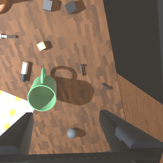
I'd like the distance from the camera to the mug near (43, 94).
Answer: 48.3 centimeters.
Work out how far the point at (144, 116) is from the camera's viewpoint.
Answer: 170.0 centimeters.
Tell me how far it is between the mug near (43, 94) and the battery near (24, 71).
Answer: 10.4 centimeters.
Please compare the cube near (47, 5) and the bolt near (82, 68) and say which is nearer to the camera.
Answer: The cube.
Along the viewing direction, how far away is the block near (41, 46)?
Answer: 41.6 centimeters.
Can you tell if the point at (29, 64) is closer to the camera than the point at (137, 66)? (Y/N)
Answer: Y.
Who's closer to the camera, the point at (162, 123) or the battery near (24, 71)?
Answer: The battery near (24, 71).
